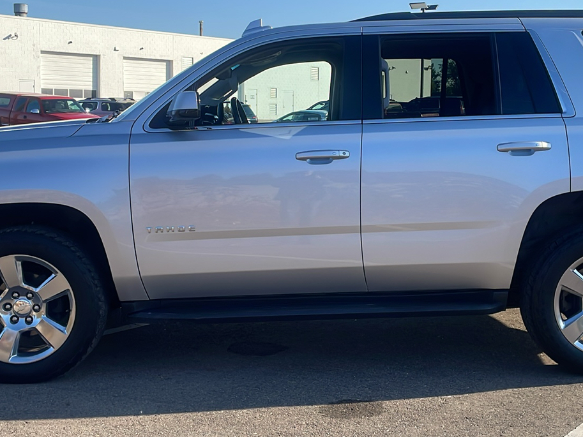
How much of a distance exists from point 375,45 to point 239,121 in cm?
91

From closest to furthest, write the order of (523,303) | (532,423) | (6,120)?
(532,423), (523,303), (6,120)

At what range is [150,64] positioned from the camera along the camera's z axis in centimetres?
6064

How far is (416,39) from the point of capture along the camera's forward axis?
499 centimetres

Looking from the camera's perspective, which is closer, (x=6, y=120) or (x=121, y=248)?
(x=121, y=248)

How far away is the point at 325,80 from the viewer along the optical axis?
4.96 meters

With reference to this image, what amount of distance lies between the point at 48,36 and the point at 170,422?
54349 mm

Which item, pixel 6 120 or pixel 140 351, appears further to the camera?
pixel 6 120

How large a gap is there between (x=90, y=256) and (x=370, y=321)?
2164 mm

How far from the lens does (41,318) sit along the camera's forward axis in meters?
4.77

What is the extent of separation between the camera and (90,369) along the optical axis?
5105 millimetres

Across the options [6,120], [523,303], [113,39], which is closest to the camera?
[523,303]

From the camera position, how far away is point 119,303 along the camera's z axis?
496 cm

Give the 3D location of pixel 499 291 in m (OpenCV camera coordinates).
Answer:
(1.19, 0.42, 4.83)

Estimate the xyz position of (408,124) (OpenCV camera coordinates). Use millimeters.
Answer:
(655, -523, 4718)

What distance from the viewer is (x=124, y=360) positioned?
5.26 meters

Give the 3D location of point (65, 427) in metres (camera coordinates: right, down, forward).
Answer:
(-1.08, 1.00, 4.14)

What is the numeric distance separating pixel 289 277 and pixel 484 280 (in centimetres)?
111

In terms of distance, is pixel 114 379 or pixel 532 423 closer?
pixel 532 423

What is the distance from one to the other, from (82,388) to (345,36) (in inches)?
97.5

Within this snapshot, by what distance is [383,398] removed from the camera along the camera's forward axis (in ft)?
14.7

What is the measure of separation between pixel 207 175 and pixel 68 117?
84.7 ft

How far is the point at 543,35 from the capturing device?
4.89 metres
